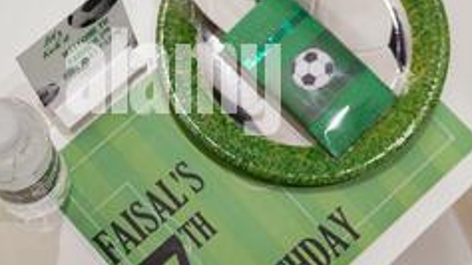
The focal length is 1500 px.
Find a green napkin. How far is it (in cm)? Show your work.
Position in the image: (311, 72)
Edge pixels: (249, 12), (367, 128)
Span in the image = √((367 − 249)² + (128 − 12)²) = 165 px
Actual span ≈ 12.7 cm
Distance from the camera = focal length × actual span / span in the image = 1500 × 12.7 / 165 = 115.5 cm
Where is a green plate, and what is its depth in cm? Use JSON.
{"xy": [421, 62], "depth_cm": 118.4}
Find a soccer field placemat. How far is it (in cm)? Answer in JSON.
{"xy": [232, 226], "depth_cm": 118.4}
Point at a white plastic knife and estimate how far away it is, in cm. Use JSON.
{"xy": [214, 50], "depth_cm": 119.3}
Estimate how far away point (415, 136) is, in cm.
118.1
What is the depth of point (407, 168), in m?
1.186
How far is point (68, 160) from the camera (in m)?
1.200
